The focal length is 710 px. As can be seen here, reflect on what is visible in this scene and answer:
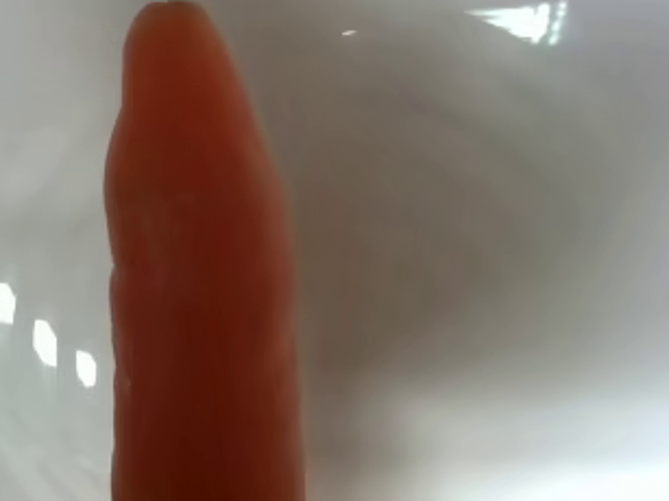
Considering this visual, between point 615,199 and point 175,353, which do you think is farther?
point 615,199

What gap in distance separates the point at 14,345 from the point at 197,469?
50mm

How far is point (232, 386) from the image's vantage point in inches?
3.00

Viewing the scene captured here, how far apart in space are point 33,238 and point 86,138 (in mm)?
18

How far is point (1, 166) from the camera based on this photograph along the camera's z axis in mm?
96

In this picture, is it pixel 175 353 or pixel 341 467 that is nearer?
pixel 175 353

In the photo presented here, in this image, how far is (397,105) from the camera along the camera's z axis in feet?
0.33

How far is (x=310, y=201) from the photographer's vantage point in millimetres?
105

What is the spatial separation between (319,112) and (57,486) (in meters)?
0.08

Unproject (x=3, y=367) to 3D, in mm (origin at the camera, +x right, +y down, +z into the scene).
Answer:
(-54, 19, 108)

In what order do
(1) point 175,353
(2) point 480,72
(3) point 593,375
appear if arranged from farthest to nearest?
(3) point 593,375 > (2) point 480,72 > (1) point 175,353

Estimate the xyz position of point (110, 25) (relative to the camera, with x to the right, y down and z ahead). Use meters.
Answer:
(-0.029, -0.029, 0.091)

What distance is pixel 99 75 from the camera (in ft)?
0.30

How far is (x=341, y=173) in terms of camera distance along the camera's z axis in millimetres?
104

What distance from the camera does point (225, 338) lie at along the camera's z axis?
0.08 meters

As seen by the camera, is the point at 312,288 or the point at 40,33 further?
the point at 312,288

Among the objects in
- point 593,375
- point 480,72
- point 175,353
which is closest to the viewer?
point 175,353

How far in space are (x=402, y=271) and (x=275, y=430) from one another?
0.04 metres

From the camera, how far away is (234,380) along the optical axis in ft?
0.25

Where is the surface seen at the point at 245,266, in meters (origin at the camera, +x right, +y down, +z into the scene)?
(-0.010, 0.002, 0.079)

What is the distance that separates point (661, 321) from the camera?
118mm

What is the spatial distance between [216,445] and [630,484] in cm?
8.8

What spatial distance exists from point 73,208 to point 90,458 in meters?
0.05
